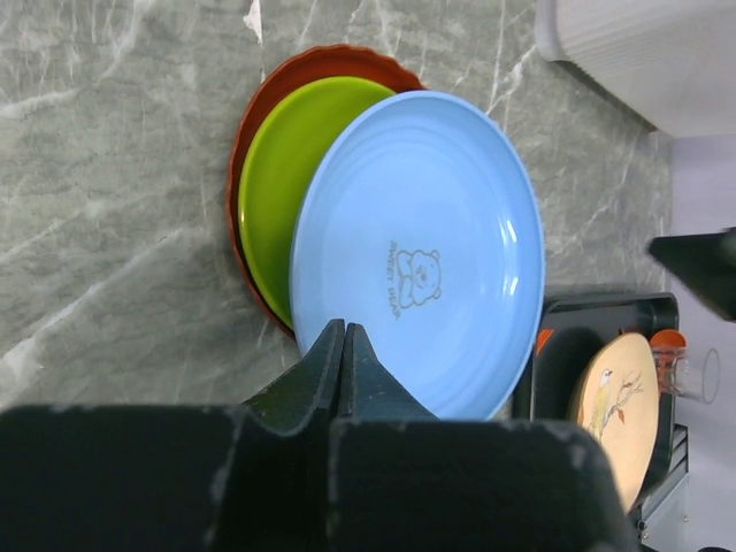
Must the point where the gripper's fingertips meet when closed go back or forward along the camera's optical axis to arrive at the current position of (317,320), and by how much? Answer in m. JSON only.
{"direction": "forward", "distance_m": 0.065}

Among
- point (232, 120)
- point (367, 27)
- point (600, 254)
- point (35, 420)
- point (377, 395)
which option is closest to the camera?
point (35, 420)

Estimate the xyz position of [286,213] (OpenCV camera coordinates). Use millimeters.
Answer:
(-40, -33, 229)

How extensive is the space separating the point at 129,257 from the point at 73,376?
0.177 feet

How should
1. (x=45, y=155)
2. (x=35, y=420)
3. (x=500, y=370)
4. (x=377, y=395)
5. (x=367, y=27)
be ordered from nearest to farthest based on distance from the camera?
(x=35, y=420), (x=377, y=395), (x=45, y=155), (x=367, y=27), (x=500, y=370)

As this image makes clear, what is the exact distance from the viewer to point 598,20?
0.333 m

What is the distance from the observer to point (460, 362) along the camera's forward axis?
294mm

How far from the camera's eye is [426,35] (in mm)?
302

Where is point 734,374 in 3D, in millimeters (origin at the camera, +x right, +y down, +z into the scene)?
(507, 131, 613)

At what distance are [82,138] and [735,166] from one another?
725 millimetres

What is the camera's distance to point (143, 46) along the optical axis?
0.195 m

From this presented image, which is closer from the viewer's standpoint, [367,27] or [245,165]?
[245,165]

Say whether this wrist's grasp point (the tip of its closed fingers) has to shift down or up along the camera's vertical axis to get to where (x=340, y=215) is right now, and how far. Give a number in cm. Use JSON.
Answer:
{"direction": "up", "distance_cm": 5.0}

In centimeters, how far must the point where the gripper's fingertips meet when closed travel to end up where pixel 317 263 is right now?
7.5

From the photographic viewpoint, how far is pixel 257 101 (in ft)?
0.690

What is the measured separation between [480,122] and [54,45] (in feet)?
0.695

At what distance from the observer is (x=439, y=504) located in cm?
3.0

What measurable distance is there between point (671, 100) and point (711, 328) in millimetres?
356

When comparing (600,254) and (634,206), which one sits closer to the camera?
(600,254)

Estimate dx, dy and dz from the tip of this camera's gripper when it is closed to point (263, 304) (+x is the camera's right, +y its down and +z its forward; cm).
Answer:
(-4.4, -0.5, 7.3)

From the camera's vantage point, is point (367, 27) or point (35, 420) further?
point (367, 27)

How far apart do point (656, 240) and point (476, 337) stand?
5.84 inches

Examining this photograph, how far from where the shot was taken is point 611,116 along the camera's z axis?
1.572ft

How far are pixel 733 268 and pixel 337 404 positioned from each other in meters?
0.347

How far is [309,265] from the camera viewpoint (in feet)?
0.695

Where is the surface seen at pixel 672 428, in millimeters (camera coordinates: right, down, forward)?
(388, 190, 565)

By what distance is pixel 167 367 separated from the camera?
0.207 meters
